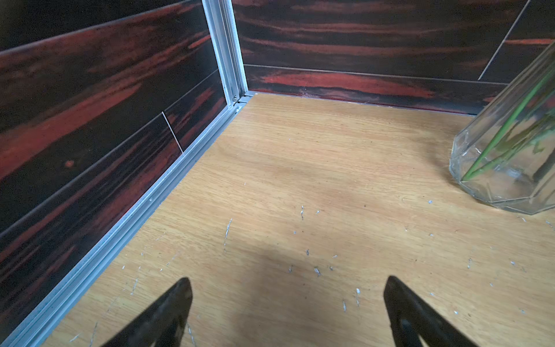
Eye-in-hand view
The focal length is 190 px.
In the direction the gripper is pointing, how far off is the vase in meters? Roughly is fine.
~0.12m

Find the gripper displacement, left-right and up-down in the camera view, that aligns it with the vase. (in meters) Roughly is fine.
right: 0.22m, up: 0.01m

